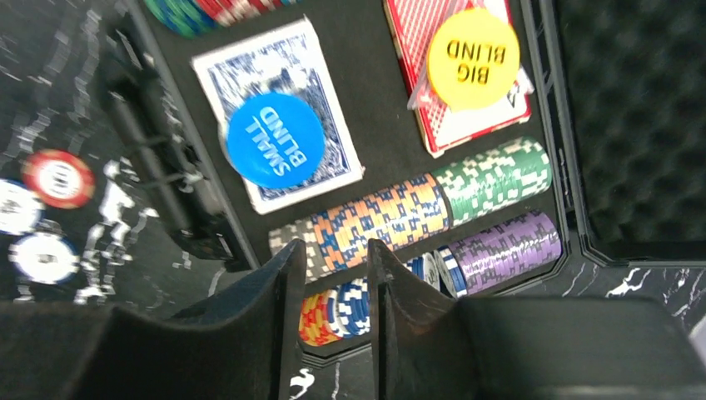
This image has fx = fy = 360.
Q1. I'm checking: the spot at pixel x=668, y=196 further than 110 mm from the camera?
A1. Yes.

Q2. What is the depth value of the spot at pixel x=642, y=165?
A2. About 233 mm.

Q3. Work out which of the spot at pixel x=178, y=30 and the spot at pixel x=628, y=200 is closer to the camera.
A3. The spot at pixel x=178, y=30.

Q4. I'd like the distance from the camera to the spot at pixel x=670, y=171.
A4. About 226 mm.

